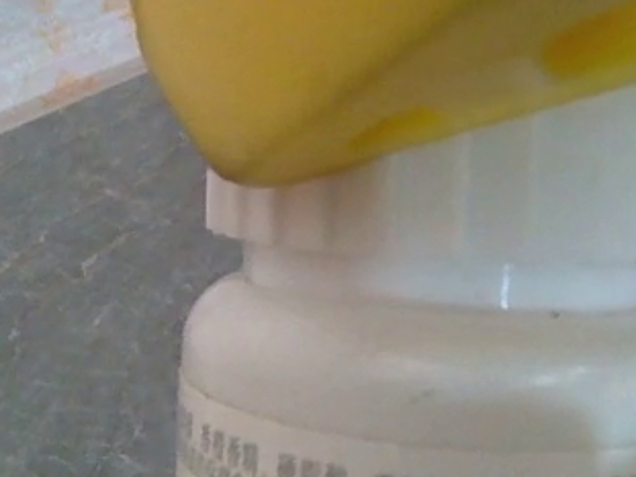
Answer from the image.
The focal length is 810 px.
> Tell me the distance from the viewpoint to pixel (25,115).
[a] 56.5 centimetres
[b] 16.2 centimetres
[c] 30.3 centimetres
a
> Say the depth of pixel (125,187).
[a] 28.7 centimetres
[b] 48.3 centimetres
b
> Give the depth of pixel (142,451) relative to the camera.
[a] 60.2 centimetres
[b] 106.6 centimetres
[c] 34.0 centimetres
c
